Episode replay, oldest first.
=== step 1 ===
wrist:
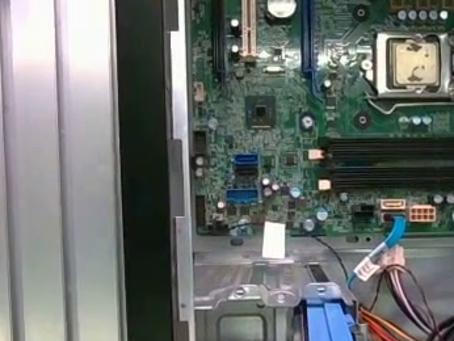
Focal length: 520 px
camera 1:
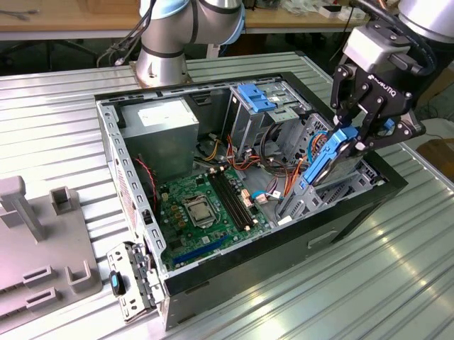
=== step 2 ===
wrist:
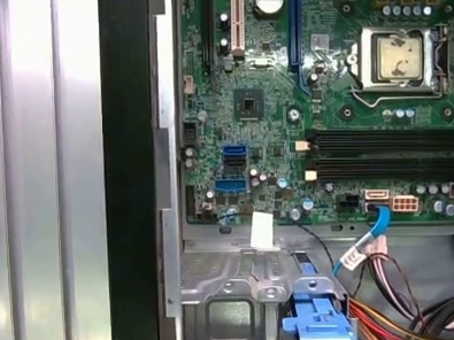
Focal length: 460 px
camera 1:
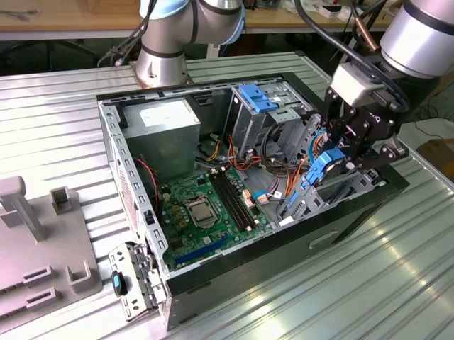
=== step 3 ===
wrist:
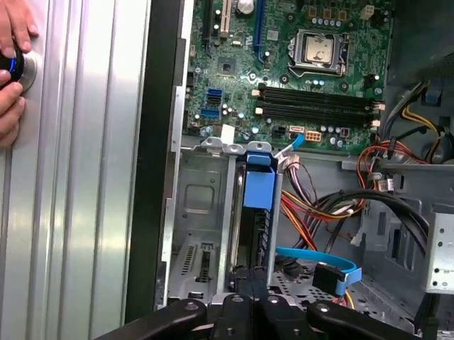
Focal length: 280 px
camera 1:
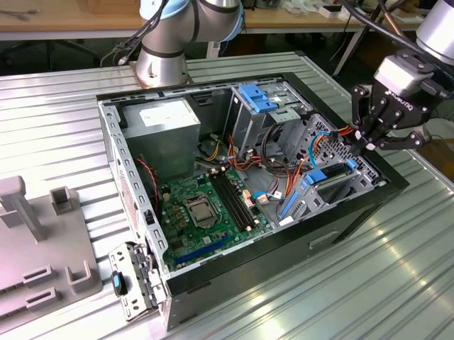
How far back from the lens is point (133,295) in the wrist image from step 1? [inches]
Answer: 8.4
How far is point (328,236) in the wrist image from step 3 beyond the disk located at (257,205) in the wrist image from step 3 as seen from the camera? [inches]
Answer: 6.3
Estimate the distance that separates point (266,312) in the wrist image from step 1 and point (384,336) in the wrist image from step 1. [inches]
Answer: 3.8
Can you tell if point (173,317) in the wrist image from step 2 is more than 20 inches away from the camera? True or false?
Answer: false
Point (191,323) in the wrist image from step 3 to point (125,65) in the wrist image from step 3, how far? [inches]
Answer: 13.4
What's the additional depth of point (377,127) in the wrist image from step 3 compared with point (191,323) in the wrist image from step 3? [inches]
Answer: 9.8
